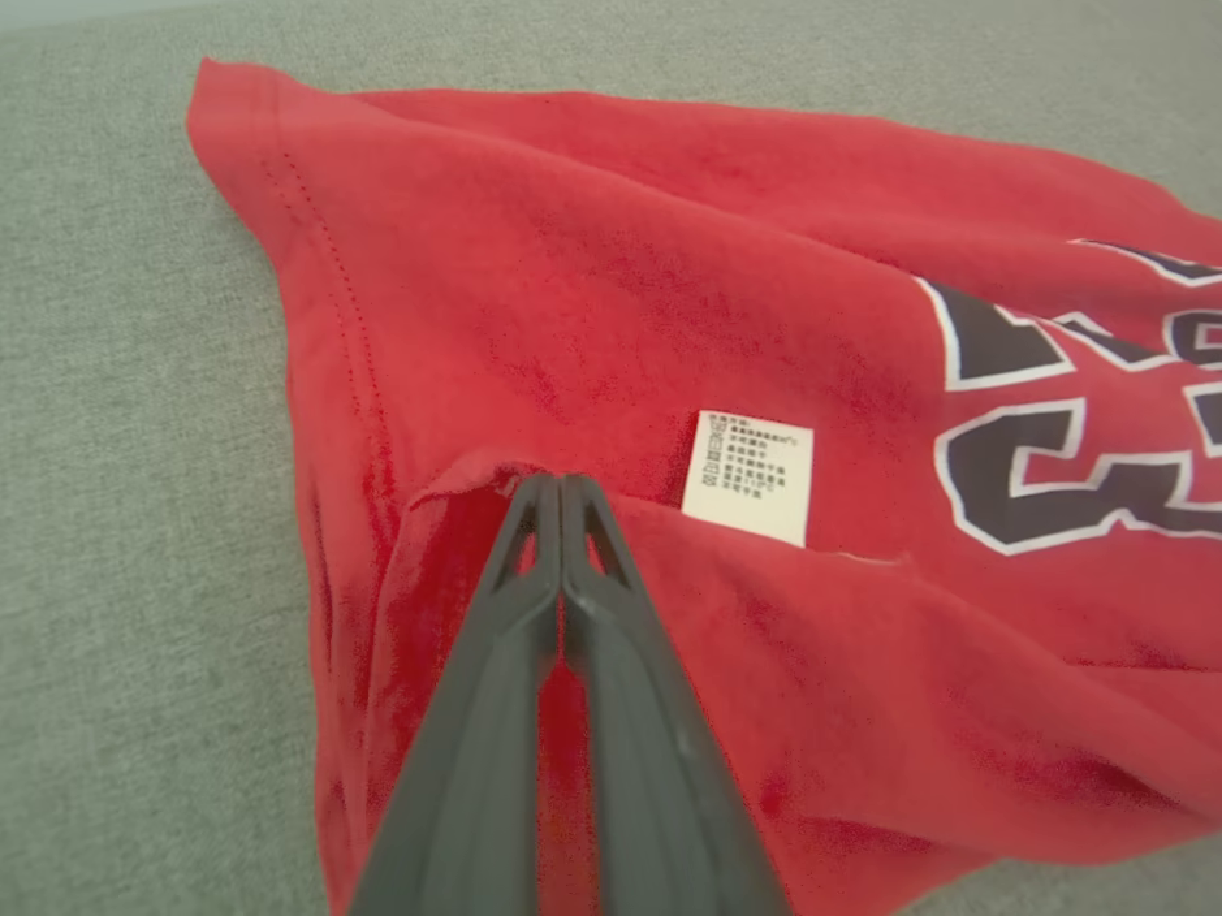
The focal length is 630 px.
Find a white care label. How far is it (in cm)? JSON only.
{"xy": [750, 462], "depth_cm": 12.9}
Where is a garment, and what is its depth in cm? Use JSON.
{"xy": [613, 306], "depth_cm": 13.6}
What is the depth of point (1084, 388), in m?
0.133
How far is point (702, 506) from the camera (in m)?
0.124
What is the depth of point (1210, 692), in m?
0.127
